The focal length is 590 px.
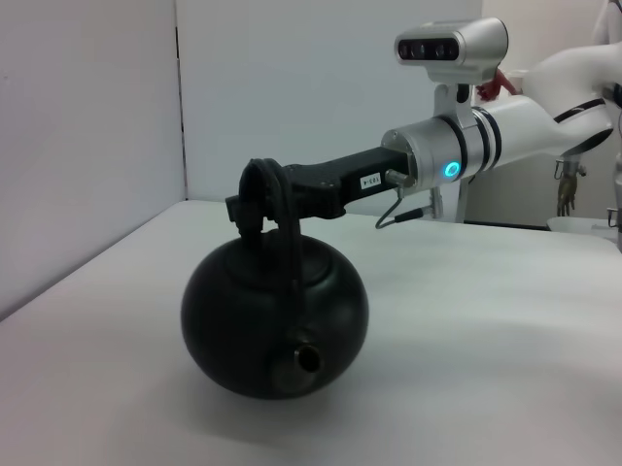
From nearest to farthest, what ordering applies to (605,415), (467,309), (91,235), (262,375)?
(262,375) < (605,415) < (467,309) < (91,235)

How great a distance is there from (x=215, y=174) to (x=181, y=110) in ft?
0.339

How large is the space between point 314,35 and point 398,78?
0.404 ft

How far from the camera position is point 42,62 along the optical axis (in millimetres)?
573

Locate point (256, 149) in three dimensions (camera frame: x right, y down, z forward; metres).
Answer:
(-0.069, -0.123, 0.853)

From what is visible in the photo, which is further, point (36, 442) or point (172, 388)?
point (172, 388)

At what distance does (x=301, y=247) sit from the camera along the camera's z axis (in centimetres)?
39.5

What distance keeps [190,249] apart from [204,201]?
19.5 cm

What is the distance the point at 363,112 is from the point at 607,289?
0.368 metres

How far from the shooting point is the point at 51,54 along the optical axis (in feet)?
1.915

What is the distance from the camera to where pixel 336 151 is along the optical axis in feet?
2.715

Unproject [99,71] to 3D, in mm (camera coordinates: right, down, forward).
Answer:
(-226, -182, 660)

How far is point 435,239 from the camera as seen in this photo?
756 millimetres

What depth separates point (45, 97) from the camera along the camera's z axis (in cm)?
58.4

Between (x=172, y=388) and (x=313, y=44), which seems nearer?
(x=172, y=388)

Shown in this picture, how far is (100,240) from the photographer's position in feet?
2.314

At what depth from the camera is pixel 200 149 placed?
34.31 inches

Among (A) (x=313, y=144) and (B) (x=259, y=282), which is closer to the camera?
(B) (x=259, y=282)

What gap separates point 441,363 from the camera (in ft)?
1.612

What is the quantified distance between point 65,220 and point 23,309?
0.355ft

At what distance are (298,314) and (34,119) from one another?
35.9 centimetres

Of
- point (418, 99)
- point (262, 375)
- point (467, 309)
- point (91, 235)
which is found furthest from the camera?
point (418, 99)

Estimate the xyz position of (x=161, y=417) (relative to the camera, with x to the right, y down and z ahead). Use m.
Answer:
(-0.101, 0.130, 0.424)
